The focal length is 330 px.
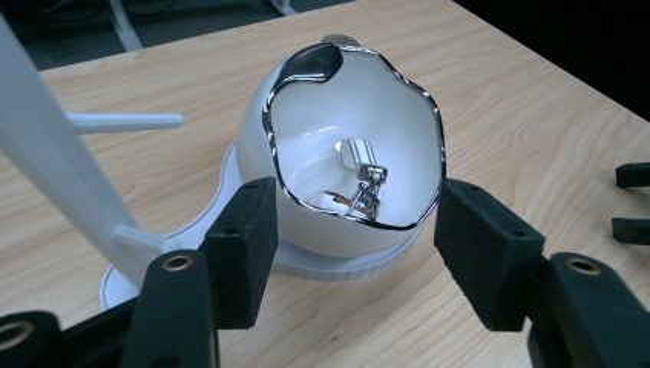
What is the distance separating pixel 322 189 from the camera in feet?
0.83

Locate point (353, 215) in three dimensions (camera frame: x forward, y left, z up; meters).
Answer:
(0.164, -0.014, -0.015)

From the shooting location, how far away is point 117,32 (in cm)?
135.1

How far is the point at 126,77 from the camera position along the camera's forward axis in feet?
1.08

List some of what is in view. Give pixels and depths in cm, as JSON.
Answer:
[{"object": "small metal trinket", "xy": [367, 190], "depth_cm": 18.1}, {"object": "bowl", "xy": [256, 141], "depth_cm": 17.0}, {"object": "post", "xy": [52, 161], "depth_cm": 10.7}]

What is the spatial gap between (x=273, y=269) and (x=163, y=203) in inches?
3.98

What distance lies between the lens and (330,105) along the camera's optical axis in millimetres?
245

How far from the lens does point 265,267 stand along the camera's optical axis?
0.09 m

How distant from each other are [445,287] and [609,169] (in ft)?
0.81

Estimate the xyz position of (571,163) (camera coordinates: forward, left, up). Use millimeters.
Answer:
(341, -254, 22)

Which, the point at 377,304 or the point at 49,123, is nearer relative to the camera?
the point at 49,123

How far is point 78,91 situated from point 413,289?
1.131ft

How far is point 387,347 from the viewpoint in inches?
8.36

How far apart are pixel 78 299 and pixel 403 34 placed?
0.45 metres

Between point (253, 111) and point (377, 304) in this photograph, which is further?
point (377, 304)

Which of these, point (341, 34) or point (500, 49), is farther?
point (500, 49)

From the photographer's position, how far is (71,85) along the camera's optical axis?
31.4 centimetres

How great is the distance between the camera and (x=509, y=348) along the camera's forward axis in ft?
0.73
